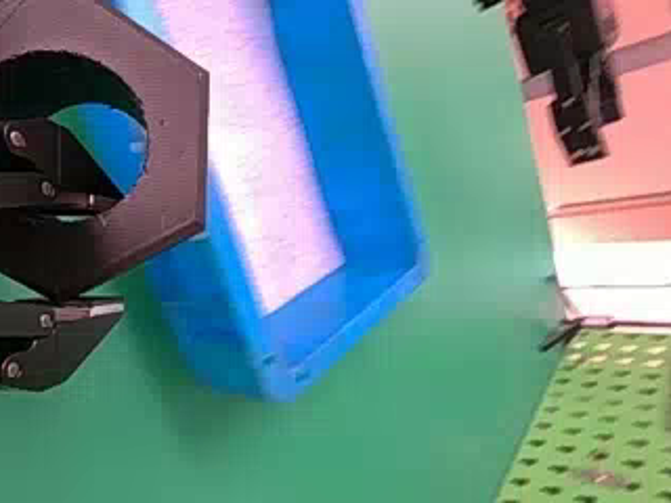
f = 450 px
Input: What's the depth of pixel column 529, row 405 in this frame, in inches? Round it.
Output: 36 in
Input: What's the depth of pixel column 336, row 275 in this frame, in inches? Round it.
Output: 19 in
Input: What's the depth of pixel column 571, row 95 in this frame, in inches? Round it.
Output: 13 in
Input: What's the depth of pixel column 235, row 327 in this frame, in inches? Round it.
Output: 11 in
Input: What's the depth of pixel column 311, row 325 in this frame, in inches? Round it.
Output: 15 in
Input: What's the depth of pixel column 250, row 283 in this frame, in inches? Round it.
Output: 11 in
